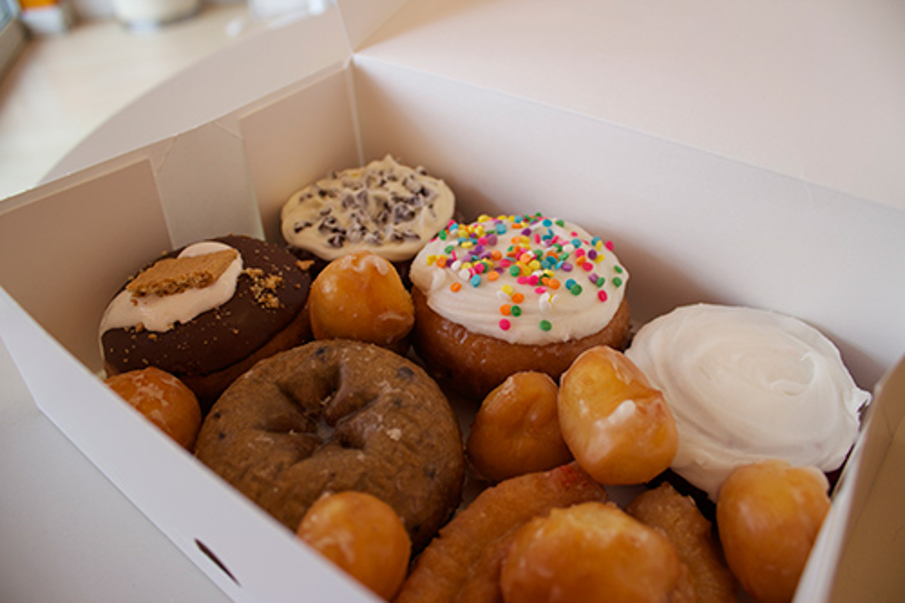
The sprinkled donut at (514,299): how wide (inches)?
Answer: 3.1
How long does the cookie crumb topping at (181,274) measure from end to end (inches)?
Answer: 1.7
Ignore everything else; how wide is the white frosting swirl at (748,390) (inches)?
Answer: 3.3
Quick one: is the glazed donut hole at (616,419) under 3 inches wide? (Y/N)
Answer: Y.
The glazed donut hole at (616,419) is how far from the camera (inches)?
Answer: 12.5
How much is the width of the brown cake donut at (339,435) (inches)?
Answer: 3.3
